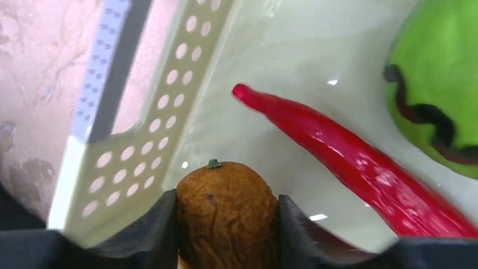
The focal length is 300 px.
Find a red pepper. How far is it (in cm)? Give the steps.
Pixel: (416, 212)
Edge pixels: (344, 184), (372, 146)
Span in pixels = √((372 − 344)² + (184 − 146)²) = 47 px
Real span ≈ 2.3 cm
Depth = focal length × real span ÷ span in pixels = 300 × 2.3 ÷ 47 = 14.7 cm
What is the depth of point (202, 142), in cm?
20.3
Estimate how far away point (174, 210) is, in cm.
11.2
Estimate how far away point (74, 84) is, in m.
0.24
